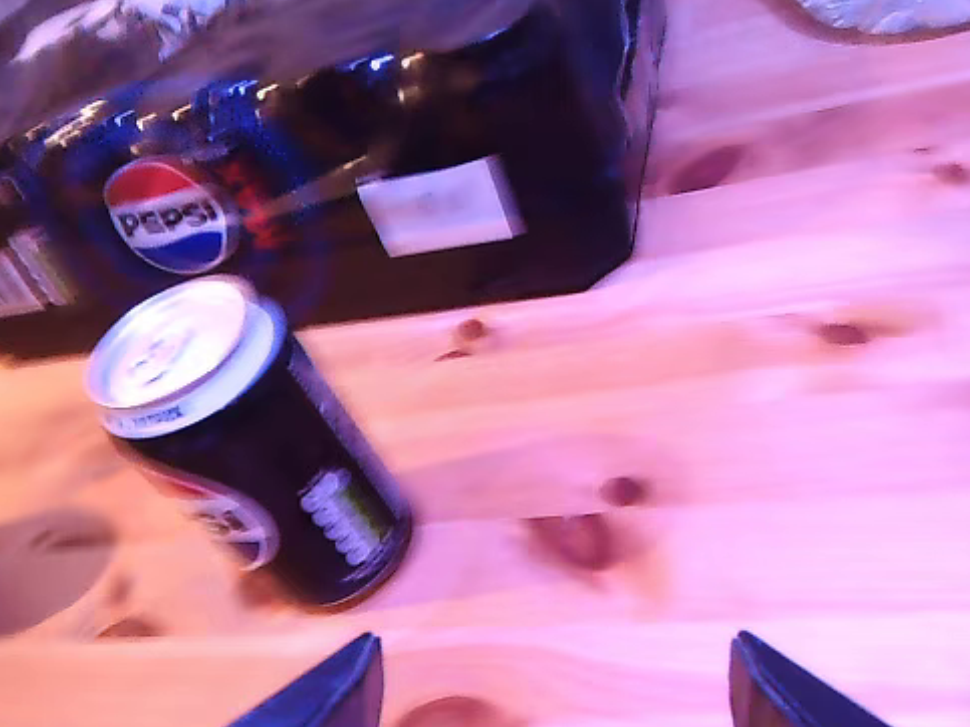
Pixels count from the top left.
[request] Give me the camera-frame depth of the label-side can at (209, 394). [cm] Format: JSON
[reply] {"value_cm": 26.3}
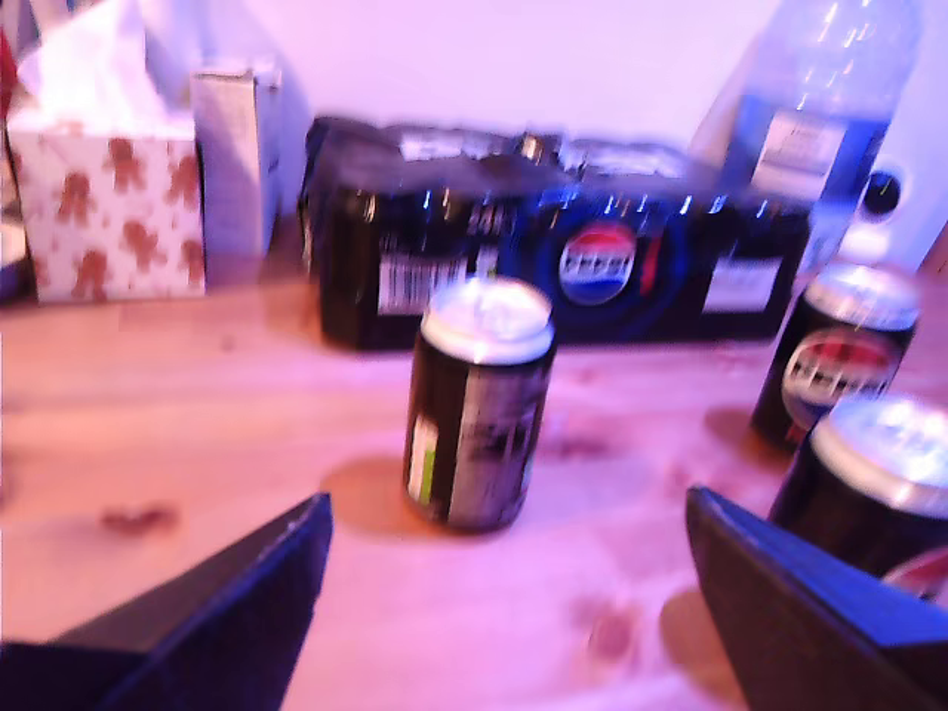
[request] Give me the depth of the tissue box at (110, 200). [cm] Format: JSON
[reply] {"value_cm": 46.3}
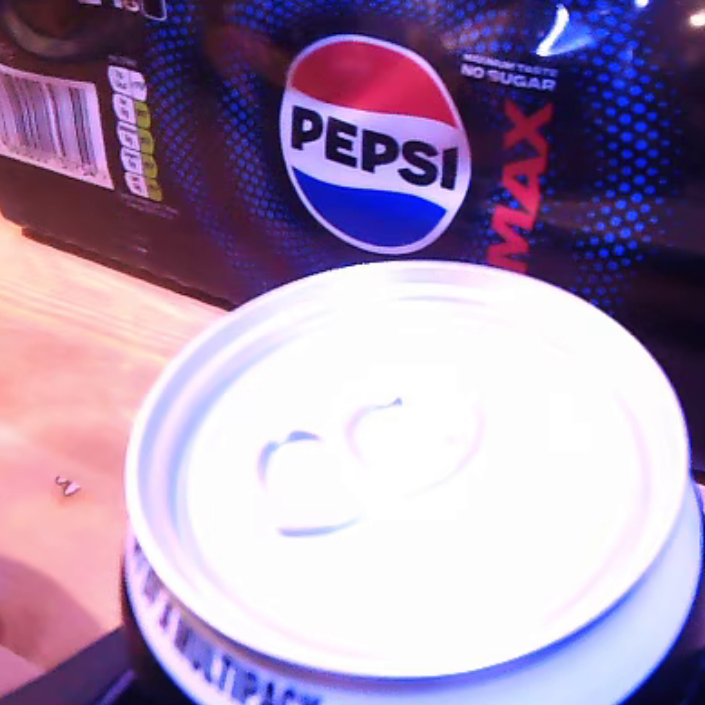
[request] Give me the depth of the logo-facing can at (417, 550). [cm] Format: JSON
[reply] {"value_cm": 7.2}
